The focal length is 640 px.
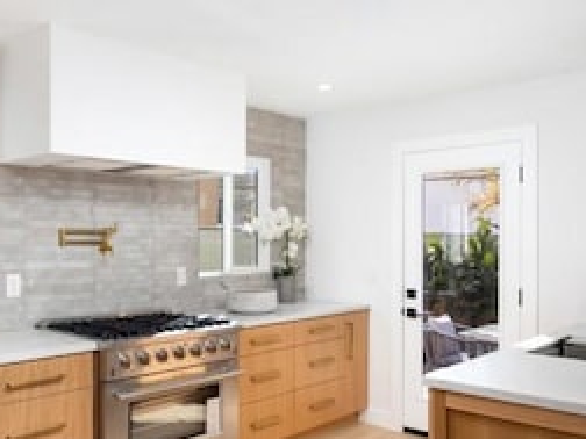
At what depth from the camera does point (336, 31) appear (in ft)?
10.2

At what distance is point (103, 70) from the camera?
3035mm

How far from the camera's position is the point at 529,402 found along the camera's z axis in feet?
6.78

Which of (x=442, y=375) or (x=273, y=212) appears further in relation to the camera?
(x=273, y=212)

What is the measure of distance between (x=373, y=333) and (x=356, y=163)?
1.26 metres

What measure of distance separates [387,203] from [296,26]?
1.95 metres

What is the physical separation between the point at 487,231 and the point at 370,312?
3.36 ft

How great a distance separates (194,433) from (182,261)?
3.98 ft

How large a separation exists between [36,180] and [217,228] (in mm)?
1449

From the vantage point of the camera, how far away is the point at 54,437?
2656 millimetres

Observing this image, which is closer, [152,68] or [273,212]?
[152,68]

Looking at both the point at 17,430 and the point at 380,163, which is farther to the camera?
the point at 380,163

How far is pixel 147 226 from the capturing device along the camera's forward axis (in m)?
3.87

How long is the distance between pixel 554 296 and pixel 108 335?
265 cm

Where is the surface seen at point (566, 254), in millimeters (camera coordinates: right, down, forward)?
(1576, 219, 3965)

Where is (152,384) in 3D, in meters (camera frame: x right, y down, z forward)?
(-0.69, 0.80, 2.98)

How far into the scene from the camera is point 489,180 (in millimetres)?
4298

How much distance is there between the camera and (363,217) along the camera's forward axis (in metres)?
4.82

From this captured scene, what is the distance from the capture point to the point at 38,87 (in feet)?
9.49

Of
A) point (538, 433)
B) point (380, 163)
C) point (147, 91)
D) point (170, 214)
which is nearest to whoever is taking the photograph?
point (538, 433)

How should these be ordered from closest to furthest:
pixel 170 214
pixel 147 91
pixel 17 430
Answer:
pixel 17 430, pixel 147 91, pixel 170 214

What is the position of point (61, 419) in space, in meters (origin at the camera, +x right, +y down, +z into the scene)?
(-1.03, 0.89, 2.68)

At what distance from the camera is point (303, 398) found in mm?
4123
